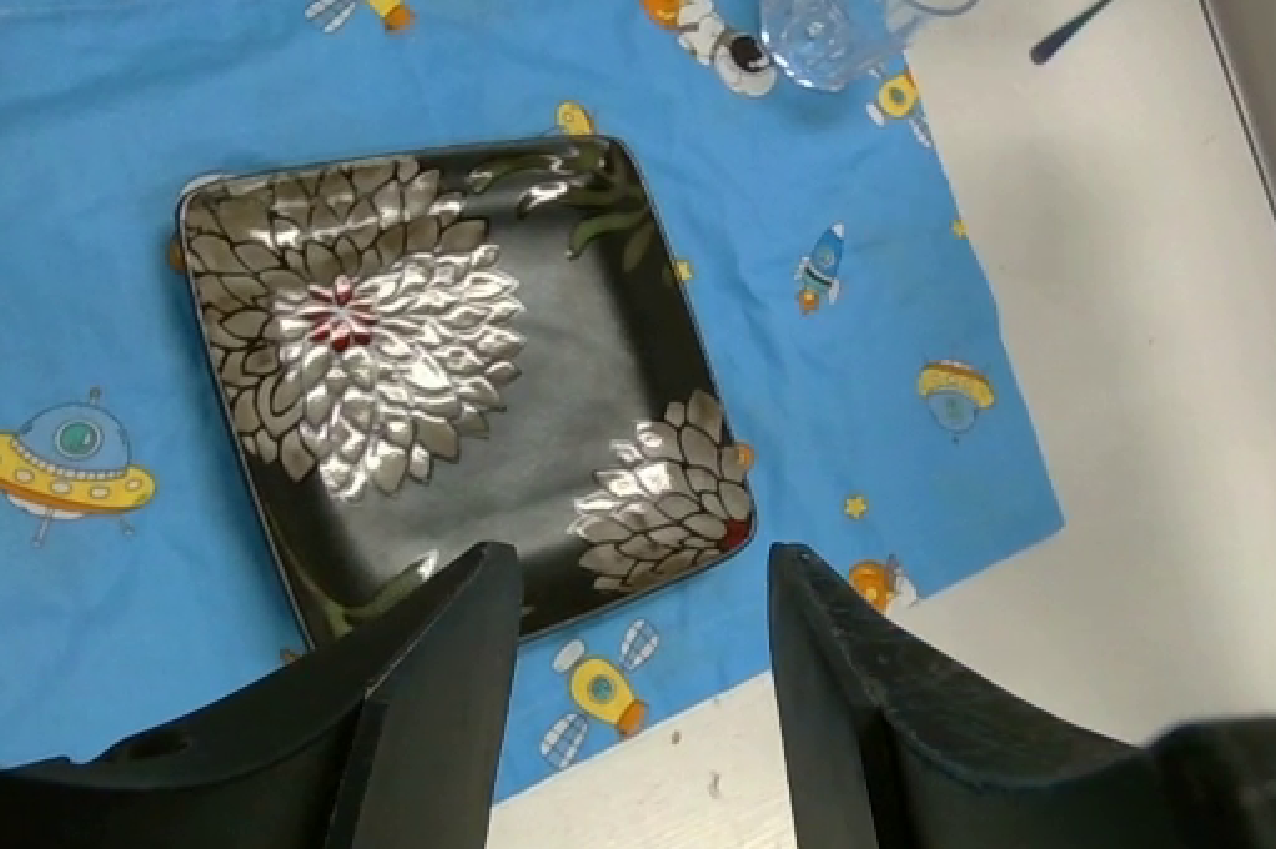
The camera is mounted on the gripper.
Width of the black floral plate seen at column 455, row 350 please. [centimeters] 19.0 centimeters
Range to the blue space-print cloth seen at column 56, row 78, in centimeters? 34.8 centimeters
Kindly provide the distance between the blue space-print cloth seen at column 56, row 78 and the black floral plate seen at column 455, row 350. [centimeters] 17.0 centimeters
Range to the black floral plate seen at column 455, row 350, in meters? 0.393 meters
